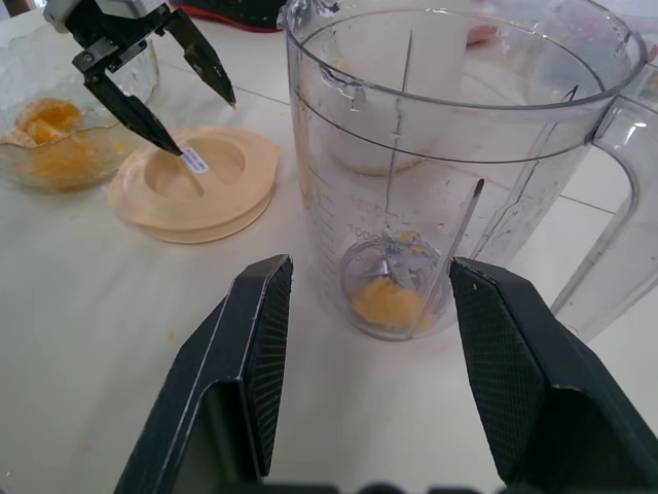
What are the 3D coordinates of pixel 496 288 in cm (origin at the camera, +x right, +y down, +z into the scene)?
(3.2, 0.8, 7.6)

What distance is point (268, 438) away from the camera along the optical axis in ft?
0.233

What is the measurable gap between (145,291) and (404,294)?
17.3cm

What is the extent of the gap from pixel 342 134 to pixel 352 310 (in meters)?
0.145

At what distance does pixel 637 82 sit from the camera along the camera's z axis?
11.2 centimetres

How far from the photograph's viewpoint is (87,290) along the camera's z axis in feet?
0.884

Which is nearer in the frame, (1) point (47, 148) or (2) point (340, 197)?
(2) point (340, 197)

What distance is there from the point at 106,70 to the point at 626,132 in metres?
0.290

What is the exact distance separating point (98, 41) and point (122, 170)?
0.105 m

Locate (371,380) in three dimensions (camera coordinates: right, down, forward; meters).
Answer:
(0.027, 0.078, 0.231)

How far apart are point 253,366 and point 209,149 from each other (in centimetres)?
32.2

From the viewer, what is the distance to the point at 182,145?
1.143ft

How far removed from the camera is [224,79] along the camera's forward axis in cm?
33.4

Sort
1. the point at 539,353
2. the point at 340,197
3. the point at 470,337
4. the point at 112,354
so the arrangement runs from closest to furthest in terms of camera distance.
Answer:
the point at 539,353
the point at 470,337
the point at 340,197
the point at 112,354

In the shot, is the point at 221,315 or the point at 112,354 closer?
the point at 221,315

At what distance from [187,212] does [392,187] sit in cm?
20.7

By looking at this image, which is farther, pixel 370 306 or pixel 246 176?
pixel 246 176

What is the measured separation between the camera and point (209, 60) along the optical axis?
0.319 meters

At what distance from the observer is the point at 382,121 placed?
4.68 inches

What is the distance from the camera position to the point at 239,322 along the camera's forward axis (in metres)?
0.067

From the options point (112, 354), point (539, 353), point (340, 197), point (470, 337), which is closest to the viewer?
point (539, 353)

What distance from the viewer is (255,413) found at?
62 mm

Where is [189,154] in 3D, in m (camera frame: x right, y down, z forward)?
(-0.115, -0.077, 0.335)
